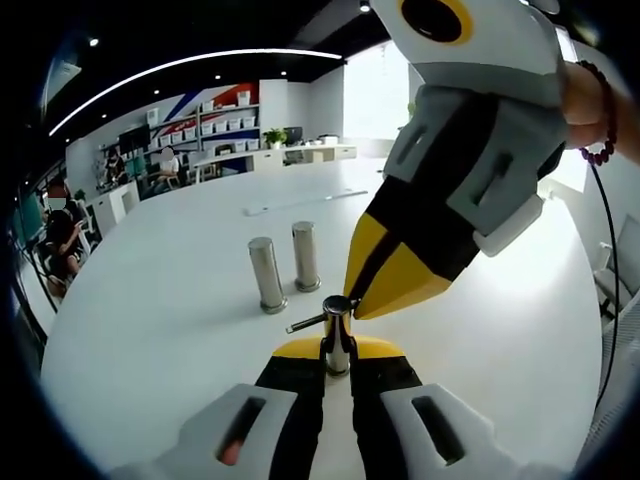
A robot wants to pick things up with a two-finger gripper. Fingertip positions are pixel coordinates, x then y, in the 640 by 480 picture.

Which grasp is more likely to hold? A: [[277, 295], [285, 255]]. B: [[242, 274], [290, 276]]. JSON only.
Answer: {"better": "B", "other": "blocked"}

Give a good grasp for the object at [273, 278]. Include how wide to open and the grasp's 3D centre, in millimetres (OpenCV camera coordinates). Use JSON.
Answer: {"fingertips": [[234, 274], [301, 275]], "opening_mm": 58, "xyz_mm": [-54, 26, 166]}

